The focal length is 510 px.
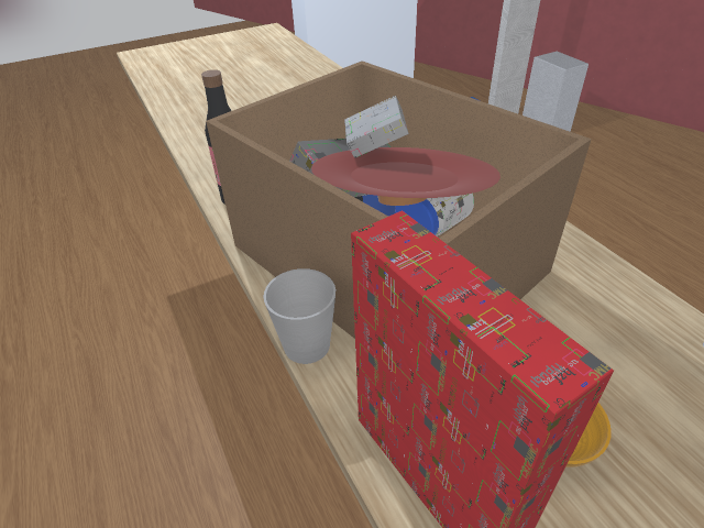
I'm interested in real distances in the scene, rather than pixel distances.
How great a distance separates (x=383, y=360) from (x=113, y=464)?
1396mm

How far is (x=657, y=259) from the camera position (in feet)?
7.025

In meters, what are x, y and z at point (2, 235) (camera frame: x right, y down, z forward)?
(-1.639, -0.132, 2.401)

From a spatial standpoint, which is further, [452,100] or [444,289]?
[452,100]

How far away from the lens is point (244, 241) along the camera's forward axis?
2.638 ft

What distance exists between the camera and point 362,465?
0.553 metres

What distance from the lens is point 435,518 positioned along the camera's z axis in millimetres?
509

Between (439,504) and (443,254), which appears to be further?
(439,504)

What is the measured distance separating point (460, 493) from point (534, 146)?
1.488ft

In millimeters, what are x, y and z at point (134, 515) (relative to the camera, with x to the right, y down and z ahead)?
(-600, 695, 1414)

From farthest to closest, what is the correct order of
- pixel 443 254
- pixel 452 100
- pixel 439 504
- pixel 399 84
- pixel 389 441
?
1. pixel 399 84
2. pixel 452 100
3. pixel 389 441
4. pixel 439 504
5. pixel 443 254

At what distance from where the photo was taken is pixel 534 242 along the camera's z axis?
658 millimetres

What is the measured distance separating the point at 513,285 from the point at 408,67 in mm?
2257

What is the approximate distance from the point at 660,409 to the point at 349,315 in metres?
0.382

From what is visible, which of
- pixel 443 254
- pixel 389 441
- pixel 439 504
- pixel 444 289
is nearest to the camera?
pixel 444 289

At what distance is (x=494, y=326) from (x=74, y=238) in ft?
8.096

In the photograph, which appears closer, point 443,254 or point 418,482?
point 443,254

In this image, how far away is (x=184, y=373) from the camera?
1.772m

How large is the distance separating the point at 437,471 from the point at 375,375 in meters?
0.100

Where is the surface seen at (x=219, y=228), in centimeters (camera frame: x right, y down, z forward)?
(-22.8, -6.2, 88.1)

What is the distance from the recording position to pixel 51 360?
183.4 cm

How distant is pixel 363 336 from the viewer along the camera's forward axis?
0.477 metres

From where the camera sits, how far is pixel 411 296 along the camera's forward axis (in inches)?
14.50
